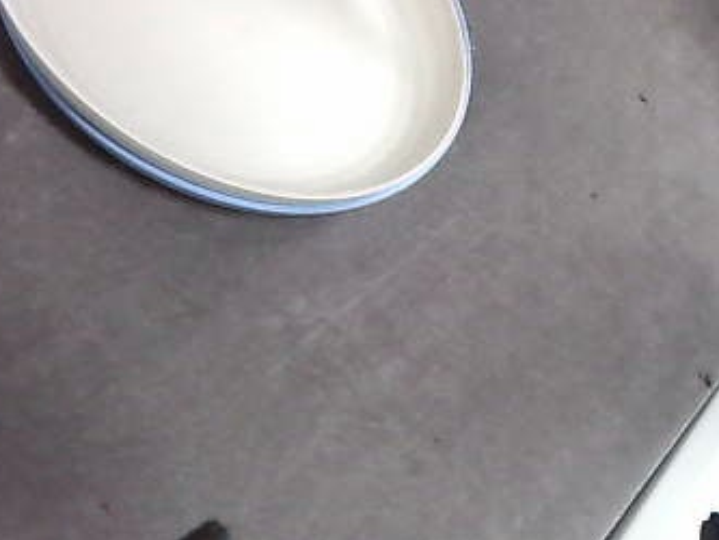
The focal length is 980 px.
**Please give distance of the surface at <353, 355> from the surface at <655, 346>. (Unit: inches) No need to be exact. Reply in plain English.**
My estimate is 6 inches.

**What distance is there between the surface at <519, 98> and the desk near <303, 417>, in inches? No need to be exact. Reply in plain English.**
Roughly 8 inches in a straight line.

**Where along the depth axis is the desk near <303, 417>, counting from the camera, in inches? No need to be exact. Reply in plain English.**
Looks like 15 inches.

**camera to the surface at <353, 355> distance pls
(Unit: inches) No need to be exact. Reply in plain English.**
Approximately 16 inches.

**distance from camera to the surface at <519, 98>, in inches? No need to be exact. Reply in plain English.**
About 19 inches.

